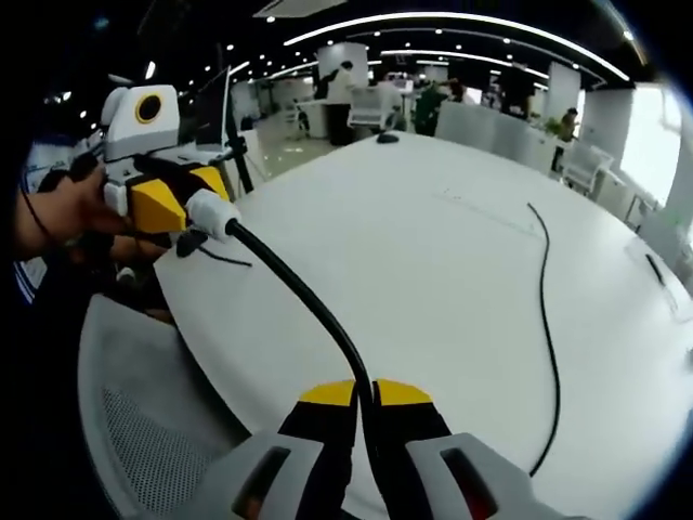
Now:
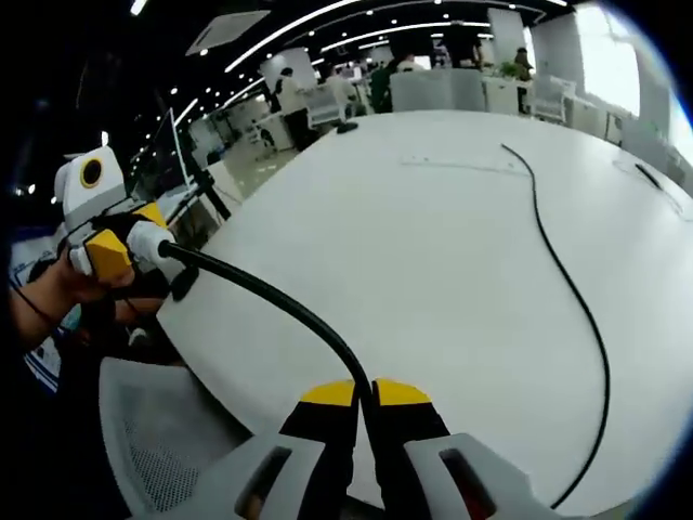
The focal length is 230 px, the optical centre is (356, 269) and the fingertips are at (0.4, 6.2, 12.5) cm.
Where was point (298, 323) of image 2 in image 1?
[308, 313]
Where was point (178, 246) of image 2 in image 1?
[241, 227]
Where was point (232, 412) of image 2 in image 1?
[210, 380]
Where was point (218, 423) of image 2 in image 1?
[191, 383]
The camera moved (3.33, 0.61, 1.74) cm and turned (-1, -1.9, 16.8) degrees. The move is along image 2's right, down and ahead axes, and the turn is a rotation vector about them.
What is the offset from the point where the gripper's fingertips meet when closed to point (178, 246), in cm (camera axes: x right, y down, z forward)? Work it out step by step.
Same point in image 1: (241, 227)
Lens distortion: too large to triangulate
Estimated depth ≈ 8.6 cm
Right of the camera ≈ -8.6 cm
Down from the camera ≈ -1.1 cm
Offset = (right, down, depth) - fingertips = (-8.6, -1.1, 8.6) - (0.4, 6.2, 12.5) = (-9.0, -7.3, -3.9) cm
Is that point where the fingertips would close? no
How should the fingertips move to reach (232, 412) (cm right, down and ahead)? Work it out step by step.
Same point in image 1: (210, 380)
Lens distortion: too large to triangulate
Estimated depth ≈ 21.9 cm
Right of the camera ≈ -16.0 cm
Down from the camera ≈ 18.3 cm
Offset = (right, down, depth) - fingertips = (-16.0, 18.3, 21.9) - (0.4, 6.2, 12.5) = (-16.4, 12.1, 9.4) cm
Is that point where the fingertips would close? no
